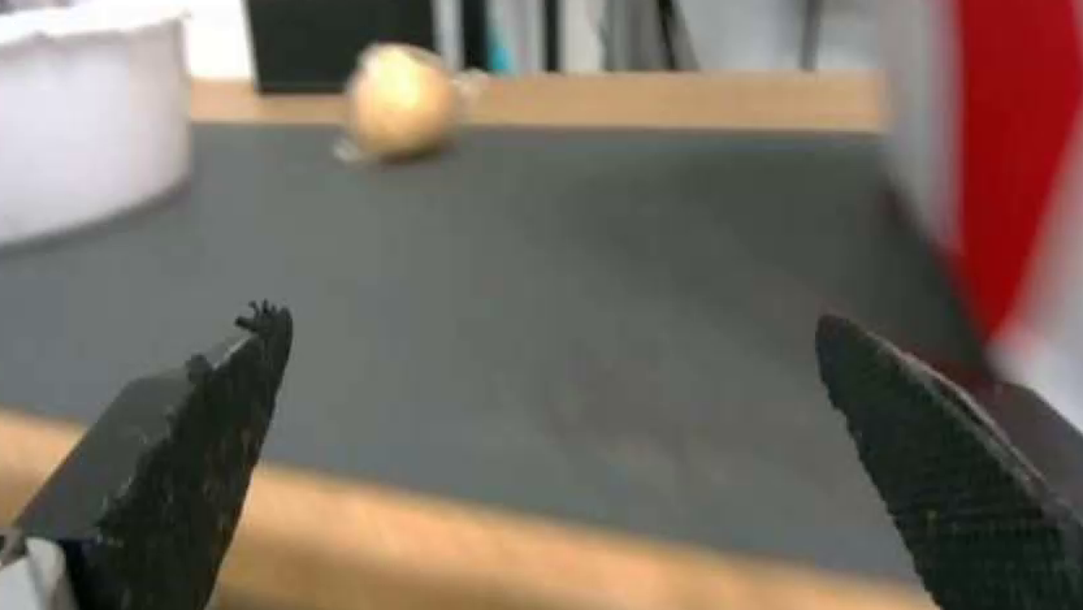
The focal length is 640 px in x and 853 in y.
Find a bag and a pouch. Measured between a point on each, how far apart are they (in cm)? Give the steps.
Bag: pixel (1025, 109), depth: about 17.5 cm
Pouch: pixel (401, 106), depth: about 46.7 cm
Offset in the image plane: about 23.5 cm
Depth offset = 46.7 - 17.5 = 29.2 cm
Total distance = sqrt(offset in the image plane^2 + depth offset^2) = sqrt(23.5^2 + 29.2^2) = 37.5 cm
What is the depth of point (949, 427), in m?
0.088
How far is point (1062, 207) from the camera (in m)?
0.166
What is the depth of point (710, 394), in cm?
23.7
